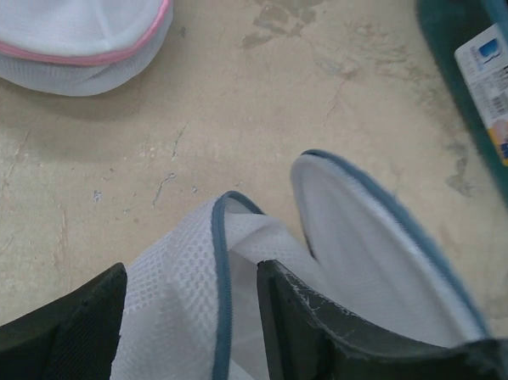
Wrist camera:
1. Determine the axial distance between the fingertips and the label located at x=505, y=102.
20.7 centimetres
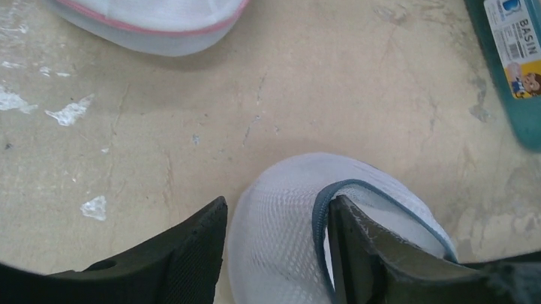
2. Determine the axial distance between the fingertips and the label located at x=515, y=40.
24.9 centimetres
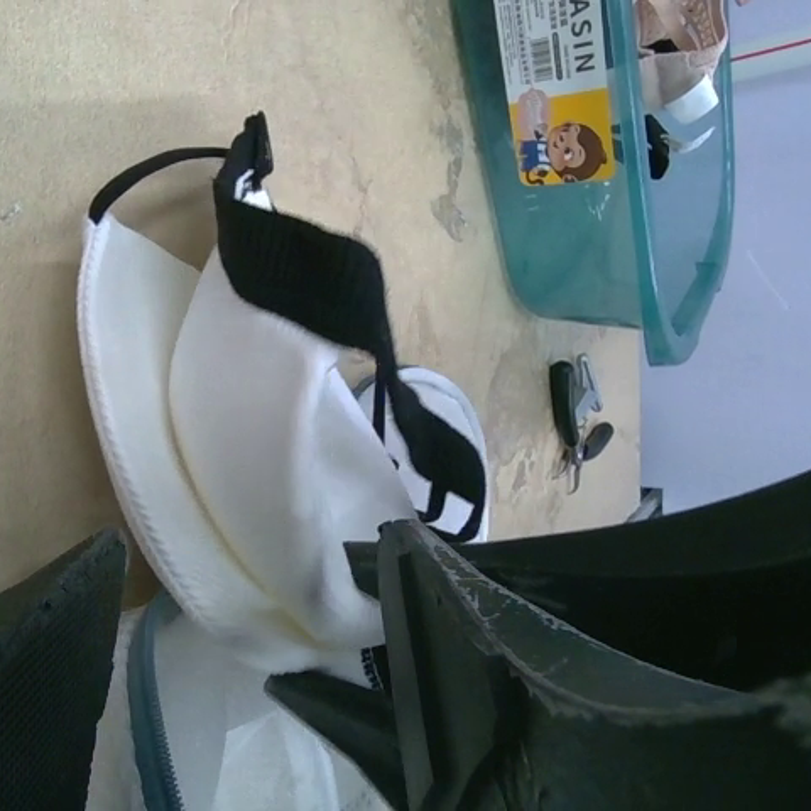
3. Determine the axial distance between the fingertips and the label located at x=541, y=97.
25.0 centimetres
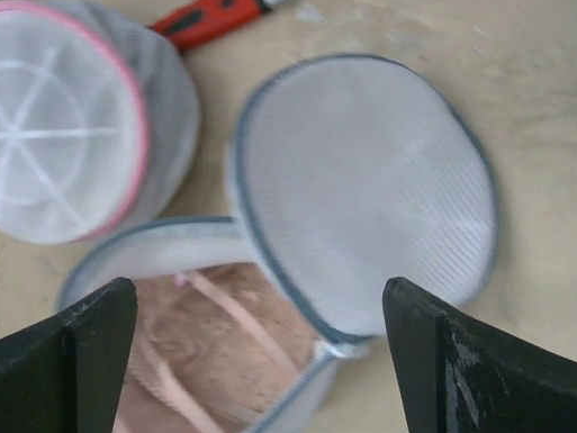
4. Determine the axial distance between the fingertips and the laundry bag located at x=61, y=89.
18.2 centimetres
